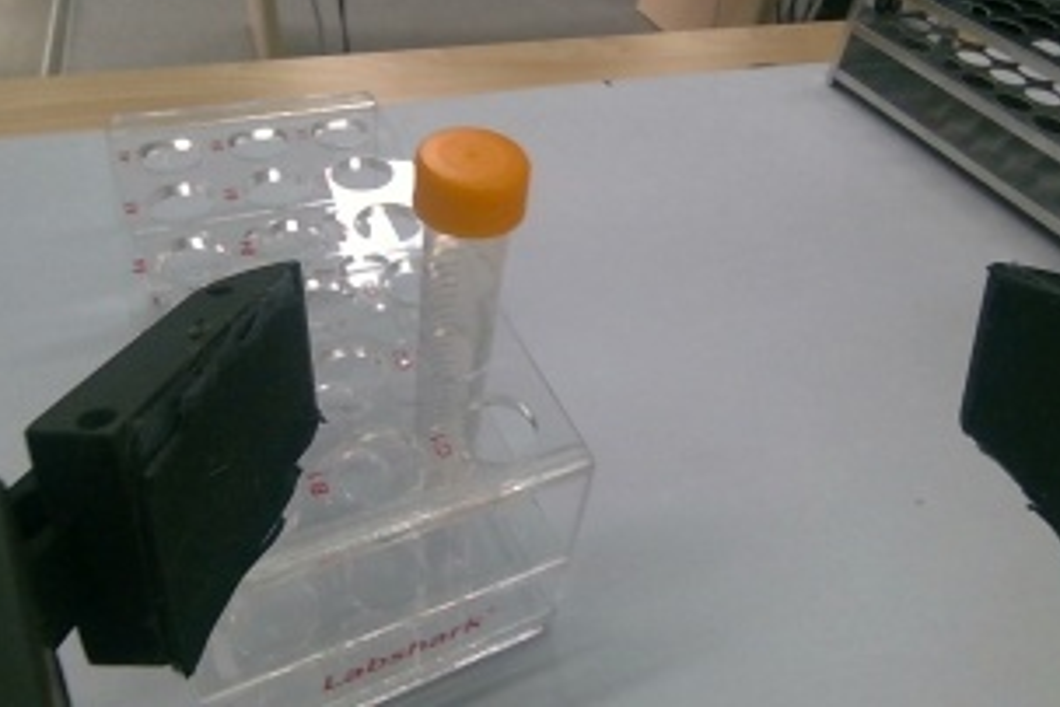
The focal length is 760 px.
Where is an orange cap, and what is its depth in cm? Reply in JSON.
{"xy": [470, 201], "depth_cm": 13.1}
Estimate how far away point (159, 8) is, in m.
2.005
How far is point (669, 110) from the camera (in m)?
0.423
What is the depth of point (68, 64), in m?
1.726
